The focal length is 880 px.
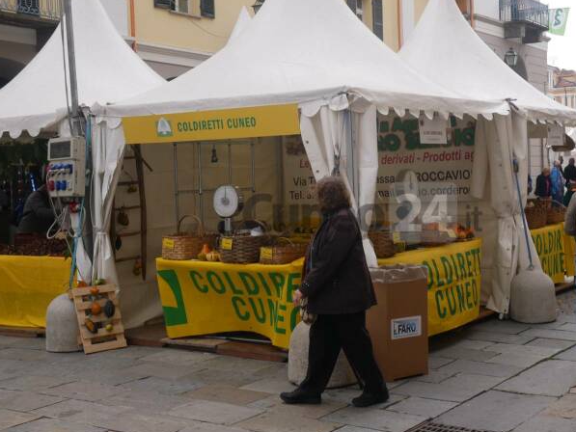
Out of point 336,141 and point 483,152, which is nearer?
point 336,141

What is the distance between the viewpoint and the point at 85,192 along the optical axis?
8857mm

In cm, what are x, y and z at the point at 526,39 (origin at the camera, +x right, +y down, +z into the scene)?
(894, -665, 3257)

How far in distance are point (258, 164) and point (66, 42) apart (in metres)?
2.60

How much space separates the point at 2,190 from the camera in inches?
755

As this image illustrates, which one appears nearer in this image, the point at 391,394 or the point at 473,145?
the point at 391,394

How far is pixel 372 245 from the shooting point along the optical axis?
785cm

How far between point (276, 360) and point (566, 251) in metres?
5.18

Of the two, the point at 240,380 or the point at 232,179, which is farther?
the point at 232,179

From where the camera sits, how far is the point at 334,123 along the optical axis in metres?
7.12

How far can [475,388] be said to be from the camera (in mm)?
6636

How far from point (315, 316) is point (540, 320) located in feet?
12.9

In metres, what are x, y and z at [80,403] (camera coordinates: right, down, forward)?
(-1.52, 1.38, 6.62)

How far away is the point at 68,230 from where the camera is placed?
912 centimetres

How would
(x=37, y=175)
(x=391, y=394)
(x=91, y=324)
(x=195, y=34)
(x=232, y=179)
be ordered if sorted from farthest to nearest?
(x=195, y=34), (x=37, y=175), (x=232, y=179), (x=91, y=324), (x=391, y=394)

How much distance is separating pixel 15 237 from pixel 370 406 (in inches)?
229

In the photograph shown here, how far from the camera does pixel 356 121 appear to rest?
724 cm

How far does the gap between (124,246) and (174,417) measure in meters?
3.63

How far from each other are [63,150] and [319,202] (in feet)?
11.9

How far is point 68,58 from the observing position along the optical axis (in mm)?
8679

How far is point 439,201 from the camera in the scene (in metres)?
10.0

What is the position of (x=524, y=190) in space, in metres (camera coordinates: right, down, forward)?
(2.62, -0.28, 9.62)

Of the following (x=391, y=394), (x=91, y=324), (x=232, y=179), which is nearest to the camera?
(x=391, y=394)
